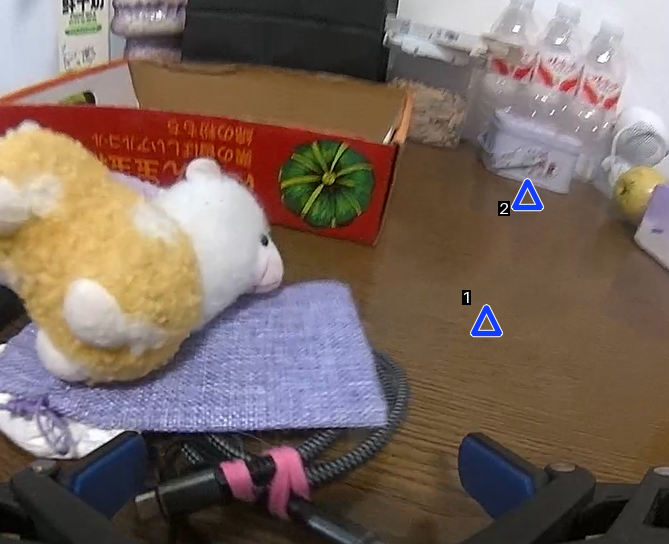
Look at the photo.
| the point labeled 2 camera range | 47.0 centimeters |
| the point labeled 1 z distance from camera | 26.2 centimeters |
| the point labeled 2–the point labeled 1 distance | 26.2 centimeters |
